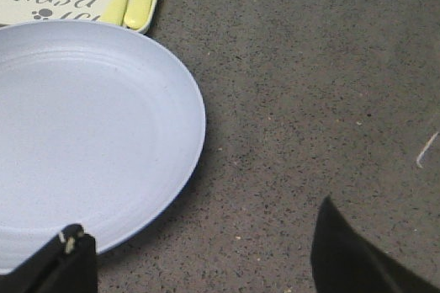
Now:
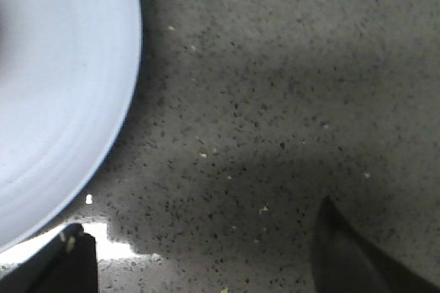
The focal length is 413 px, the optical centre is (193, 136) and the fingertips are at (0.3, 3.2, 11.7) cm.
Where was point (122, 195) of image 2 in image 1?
[167, 259]
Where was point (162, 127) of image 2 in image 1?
[207, 212]
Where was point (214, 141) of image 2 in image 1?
[247, 229]
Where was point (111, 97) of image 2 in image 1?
[174, 177]
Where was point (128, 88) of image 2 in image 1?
[189, 169]
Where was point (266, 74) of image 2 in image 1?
[290, 188]
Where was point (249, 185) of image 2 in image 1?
[275, 269]
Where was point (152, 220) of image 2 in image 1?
[189, 284]
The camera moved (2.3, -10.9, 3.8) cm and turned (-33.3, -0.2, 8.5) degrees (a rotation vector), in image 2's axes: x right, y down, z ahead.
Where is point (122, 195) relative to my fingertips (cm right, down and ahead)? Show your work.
In image 1: (167, 259)
Lens distortion: small
Without the rotation = (167, 259) rotated by (33.3, 0.2, -8.5) degrees = (169, 15)
Parallax in y = 15 - 195 = -180 px
Pixels from centre = 15 - 136 = -121 px
Depth = (focal length * move down - pixels from centre * move ahead) / parallax = (413 * (-10.9) - (-121) * 3.8) / (-180) = (-4501.7 - (-459.8)) / (-180) = -4041.9 / (-180) = 22.5 cm
Right of the camera = (x - centre x) * depth / focal length = (122 - 193) * 22.5 / 413 = -3.9 cm
Down from the camera = (y - centre y) * depth / focal length = (195 - 136) * 22.5 / 413 = 3.2 cm
From the fingertips = (right, down, depth) - fingertips = (-3.9, 3.2, 22.5) - (0.3, 3.2, 11.7) = (-4.2, 0.0, 10.8) cm
Would closing now pinch that exact spot? no
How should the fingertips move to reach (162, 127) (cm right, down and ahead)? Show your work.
In image 1: (207, 212)
Lens distortion: small
Without the rotation = (207, 212) rotated by (33.3, 0.2, -8.5) degrees = (202, -41)
Parallax in y = -41 - 127 = -168 px
Pixels from centre = -41 - 136 = -177 px
Depth = (focal length * move down - pixels from centre * move ahead) / parallax = (413 * (-10.9) - (-177) * 3.8) / (-168) = (-4501.7 - (-672.6)) / (-168) = -3829.1 / (-168) = 22.8 cm
Right of the camera = (x - centre x) * depth / focal length = (162 - 193) * 22.8 / 413 = -1.7 cm
Down from the camera = (y - centre y) * depth / focal length = (127 - 136) * 22.8 / 413 = -0.5 cm
From the fingertips = (right, down, depth) - fingertips = (-1.7, -0.5, 22.8) - (0.3, 3.2, 11.7) = (-2.0, -3.7, 11.1) cm
Would closing now pinch that exact spot? no
